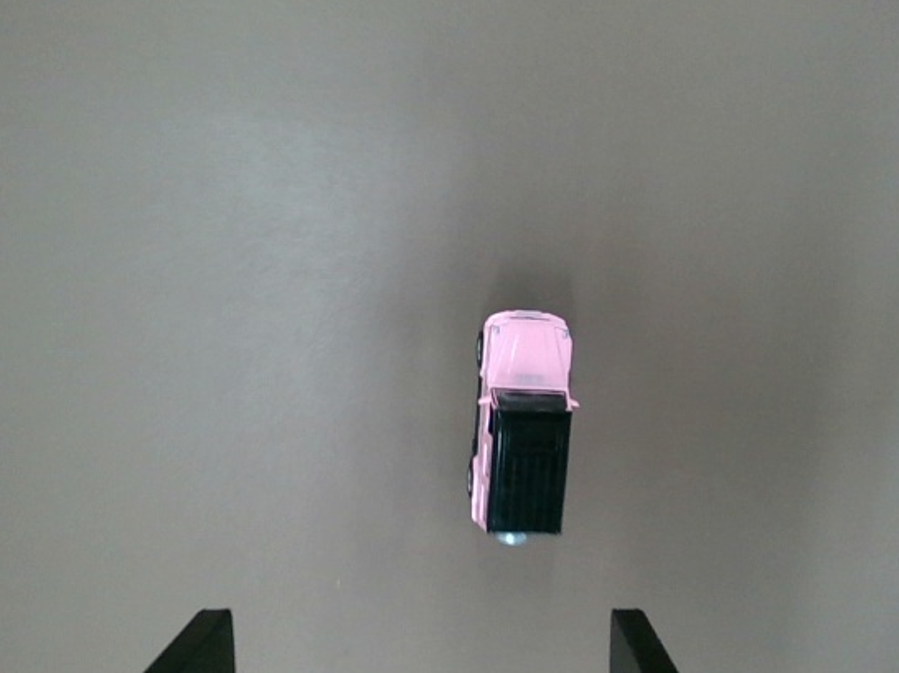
> Distance and direction, both horizontal and vertical, from the gripper's aim to the pink jeep toy, in cm? Return JSON. Count right and up as positive.
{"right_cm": 3.9, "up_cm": 0.1}
> From the camera, how far is the pink jeep toy, in cm? Return JSON.
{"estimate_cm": 34.3}
